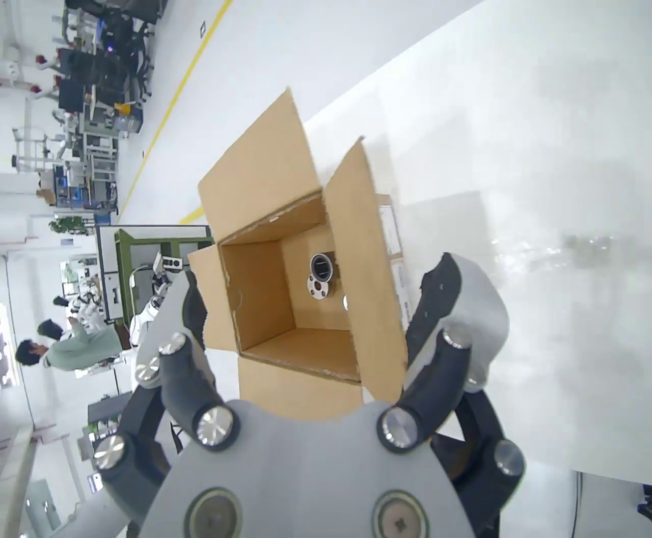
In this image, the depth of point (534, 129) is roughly 25.4 centimetres.
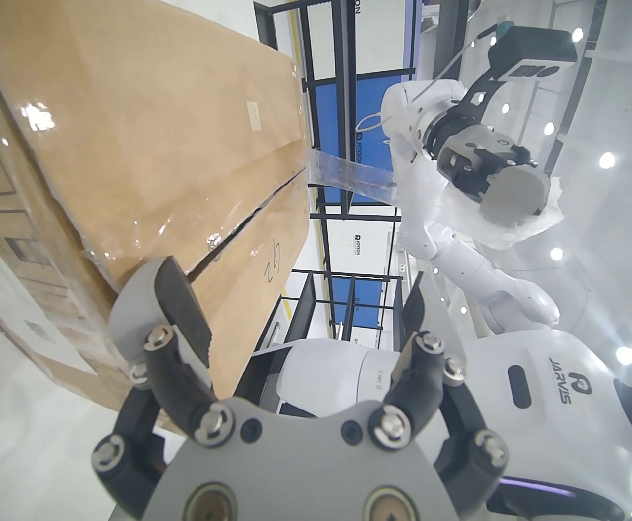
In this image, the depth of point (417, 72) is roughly 230.1 centimetres.
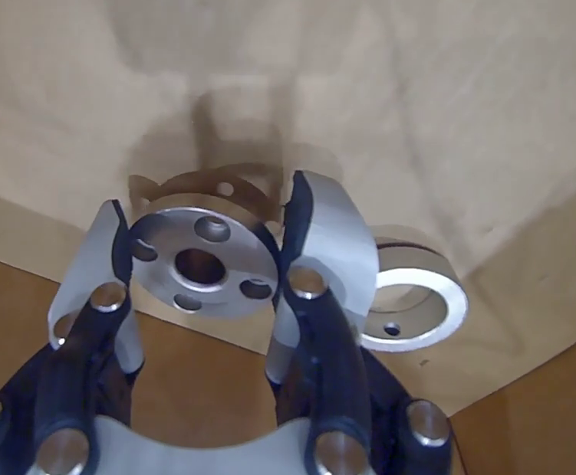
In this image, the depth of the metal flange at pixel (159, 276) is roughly 12.3 centimetres.
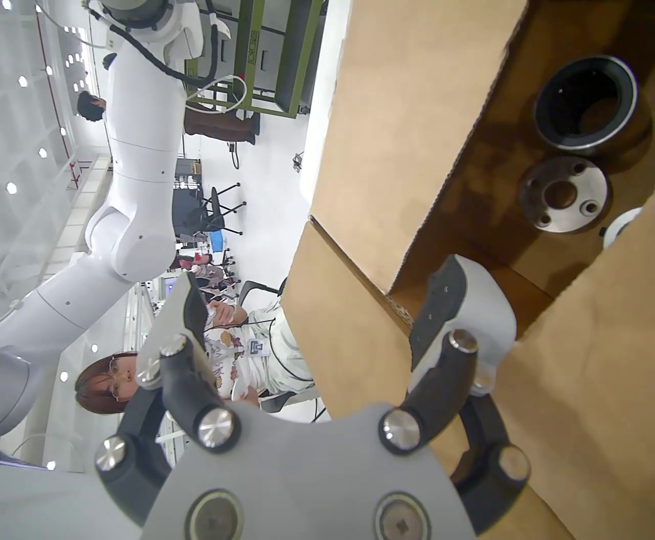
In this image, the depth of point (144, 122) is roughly 29.6 centimetres.
